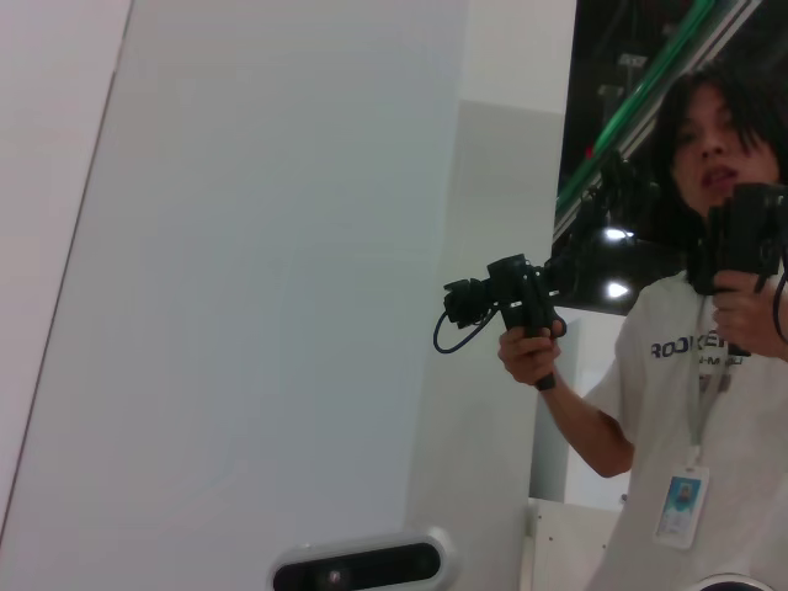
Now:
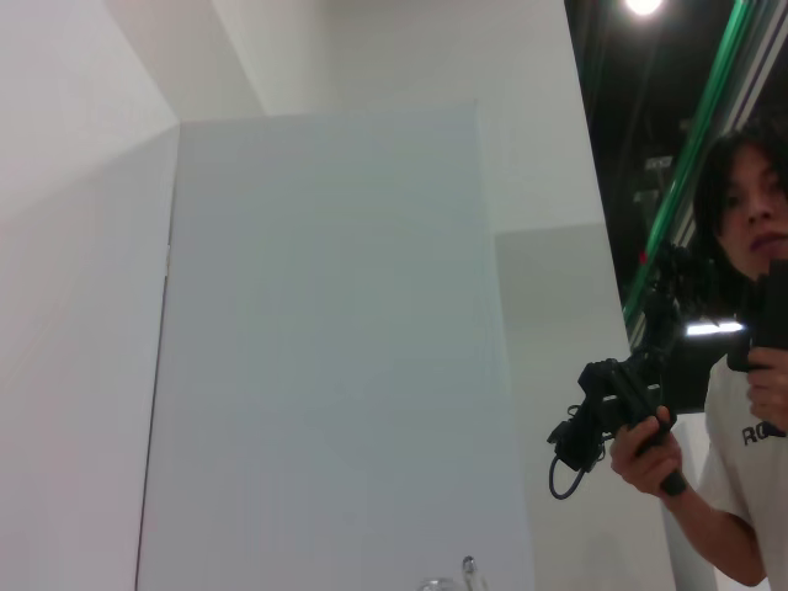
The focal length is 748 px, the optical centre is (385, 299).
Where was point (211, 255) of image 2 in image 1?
[165, 61]
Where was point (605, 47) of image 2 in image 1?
out of view
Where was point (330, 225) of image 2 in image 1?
[297, 62]
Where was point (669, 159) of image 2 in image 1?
[643, 59]
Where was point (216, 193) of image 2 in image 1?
out of view
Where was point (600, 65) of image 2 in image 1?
out of view
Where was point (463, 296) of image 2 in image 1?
[413, 169]
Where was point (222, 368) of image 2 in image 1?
[158, 184]
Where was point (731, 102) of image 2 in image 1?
[720, 19]
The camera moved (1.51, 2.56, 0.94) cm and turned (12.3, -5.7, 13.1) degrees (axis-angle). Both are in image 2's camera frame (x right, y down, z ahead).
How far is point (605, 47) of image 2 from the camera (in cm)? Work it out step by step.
Same point in image 1: out of view, so can't triangulate
Depth ≈ 357.0 cm
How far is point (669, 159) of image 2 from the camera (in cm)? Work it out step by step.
Same point in image 1: (643, 59)
Lens distortion: small
Without the rotation = (643, 59) rotated by (-12.3, 5.7, -13.1) degrees = (670, 162)
Shift in y = 162 - 159 = 3 px, too small to triangulate
Depth ≈ 396.5 cm
